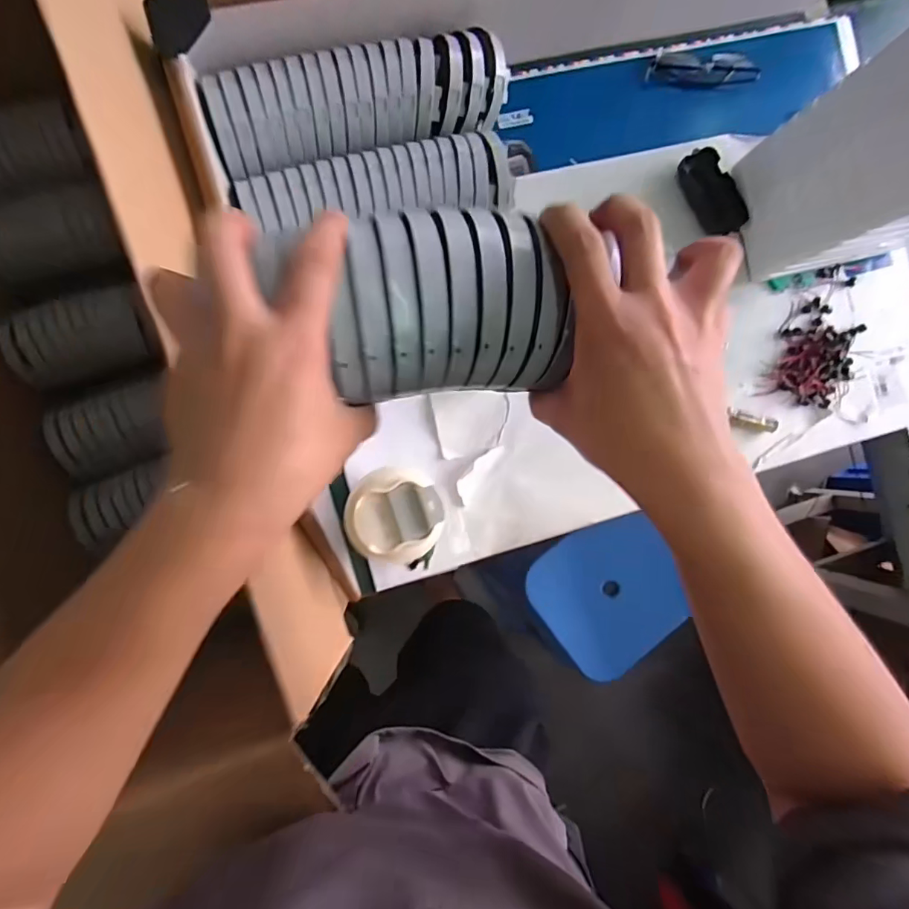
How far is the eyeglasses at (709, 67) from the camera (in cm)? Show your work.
Edges: (647, 69), (760, 72)
Physical size ~ 14.8 cm
Apparent size = sqrt((760 - 647)**2 + (72 - 69)**2) = 113 px
Focal length ~ 480 px
Distance = focal length * physical size / apparent size = 480 * 14.8 / 113 = 62.9 cm
